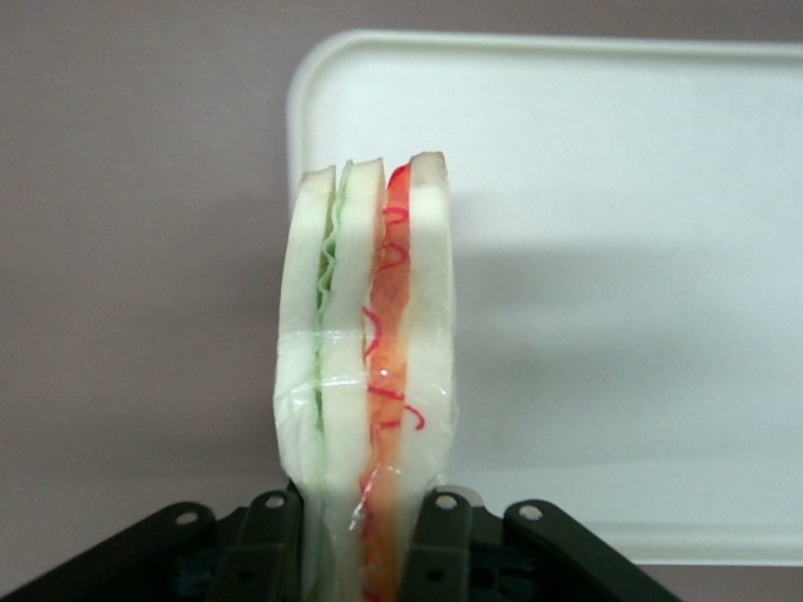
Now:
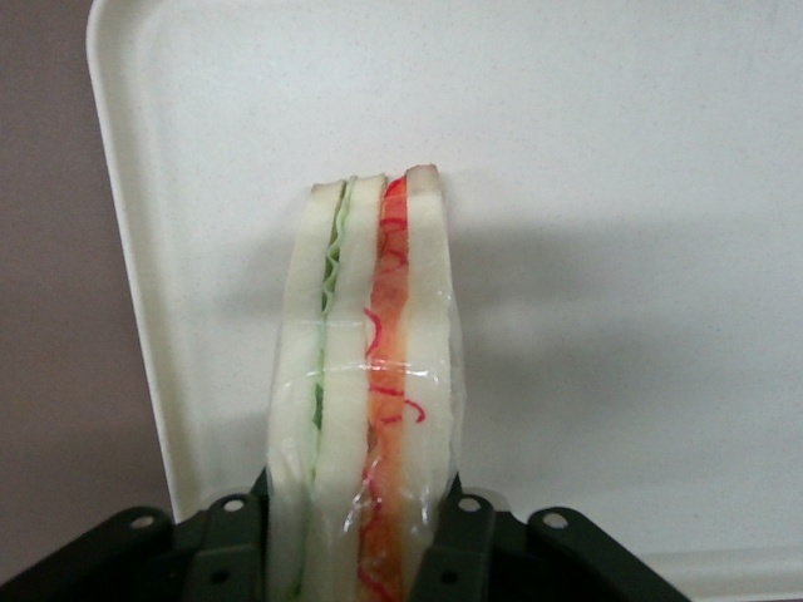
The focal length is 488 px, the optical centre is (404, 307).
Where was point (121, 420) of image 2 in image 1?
[262, 382]
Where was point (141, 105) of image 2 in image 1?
[318, 140]
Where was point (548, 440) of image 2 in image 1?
[599, 421]
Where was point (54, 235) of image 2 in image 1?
[234, 233]
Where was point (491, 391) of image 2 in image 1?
[557, 378]
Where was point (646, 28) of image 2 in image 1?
[703, 108]
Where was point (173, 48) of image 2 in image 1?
[348, 100]
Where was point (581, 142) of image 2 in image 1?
[646, 190]
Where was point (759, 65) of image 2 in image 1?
[786, 142]
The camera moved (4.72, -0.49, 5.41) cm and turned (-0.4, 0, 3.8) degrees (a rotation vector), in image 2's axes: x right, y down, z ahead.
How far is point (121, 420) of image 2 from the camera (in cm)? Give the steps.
In image 1: (262, 382)
Lens distortion: small
Without the rotation = (262, 382) rotated by (0.4, 0, -3.8) degrees = (267, 388)
Parallax in x = 267 - 121 = 146 px
Pixels from centre = 267 - 404 = -137 px
Depth = (focal length * move right - pixels from centre * move ahead) / parallax = (488 * 4.72 - (-137) * 5.41) / 146 = (2303.36 - (-741.17)) / 146 = 3044.53 / 146 = 20.9 cm
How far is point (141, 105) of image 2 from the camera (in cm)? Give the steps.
In image 1: (318, 140)
Lens distortion: small
Without the rotation = (318, 140) rotated by (0.4, 0, -3.8) degrees = (307, 142)
Parallax in x = 307 - 141 = 166 px
Pixels from centre = 307 - 404 = -97 px
Depth = (focal length * move right - pixels from centre * move ahead) / parallax = (488 * 4.72 - (-97) * 5.41) / 166 = (2303.36 - (-524.77)) / 166 = 2828.13 / 166 = 17.0 cm
